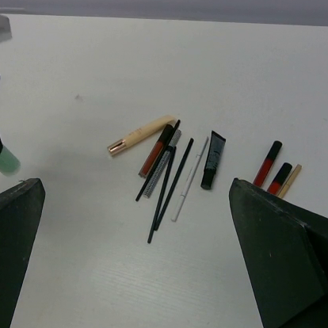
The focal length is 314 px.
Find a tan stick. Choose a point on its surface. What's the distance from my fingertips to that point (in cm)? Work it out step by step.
Where the fingertips would meet: pixel (134, 186), depth ≈ 14.9 cm
Tan stick: pixel (141, 134), depth ≈ 51.9 cm
Forward = object depth − fingertip depth = 51.9 − 14.9 = 37.0 cm
Right of the fingertips ≈ 1.2 cm
Down from the fingertips ≈ -3.3 cm
Distance = √(forward² + right² + down²) = √(37.0² + 1.2² + (-3.3)²) = 37.2 cm
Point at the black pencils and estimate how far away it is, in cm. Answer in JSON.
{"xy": [172, 187], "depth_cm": 46.6}
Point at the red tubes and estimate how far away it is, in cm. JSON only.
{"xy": [267, 163], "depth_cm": 45.7}
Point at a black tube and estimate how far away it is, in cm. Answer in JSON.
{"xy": [213, 160], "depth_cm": 46.7}
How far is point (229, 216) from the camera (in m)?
0.431
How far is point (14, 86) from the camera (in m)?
0.656
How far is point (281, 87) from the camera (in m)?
0.542
